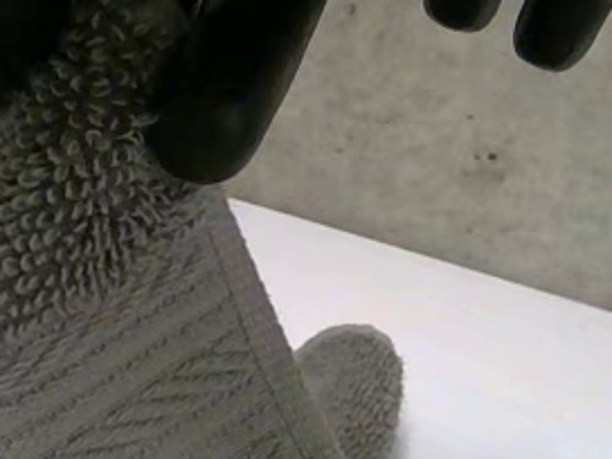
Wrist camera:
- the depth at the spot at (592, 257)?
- Around 0.588 meters.
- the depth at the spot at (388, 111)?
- Around 0.616 meters.
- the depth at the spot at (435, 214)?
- Around 0.621 meters.
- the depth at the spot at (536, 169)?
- Around 0.588 meters.
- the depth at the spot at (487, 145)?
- Around 0.597 meters.
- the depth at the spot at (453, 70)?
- Around 0.593 meters.
